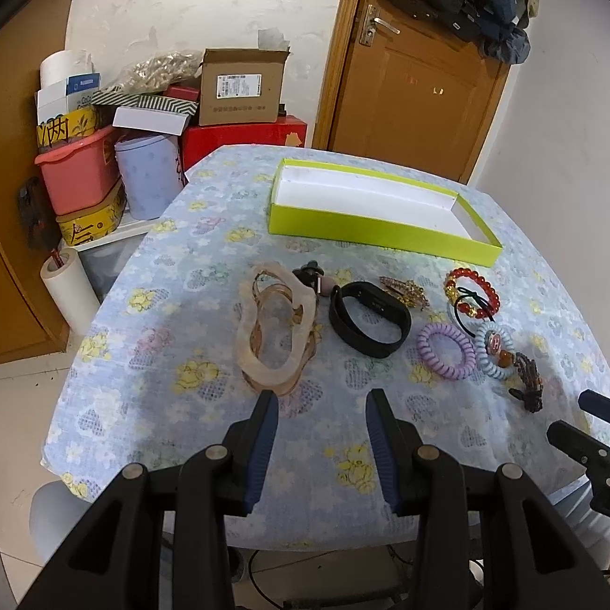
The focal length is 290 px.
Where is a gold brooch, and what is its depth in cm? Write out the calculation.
Position in the image: (409, 293)
Edge pixels: (388, 277), (427, 306)
Size in pixels = √((427 - 388)² + (306 - 277)²) = 49 px
Physical size ≈ 4.4 cm
Depth = focal length × physical size / size in pixels = 290 × 4.4 / 49 = 26.0 cm
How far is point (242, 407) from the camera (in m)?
0.162
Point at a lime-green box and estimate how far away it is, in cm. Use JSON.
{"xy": [286, 219], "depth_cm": 26.8}
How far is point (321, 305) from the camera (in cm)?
22.6
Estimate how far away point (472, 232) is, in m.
0.357
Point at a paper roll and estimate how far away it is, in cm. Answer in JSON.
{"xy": [72, 285], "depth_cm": 57.5}
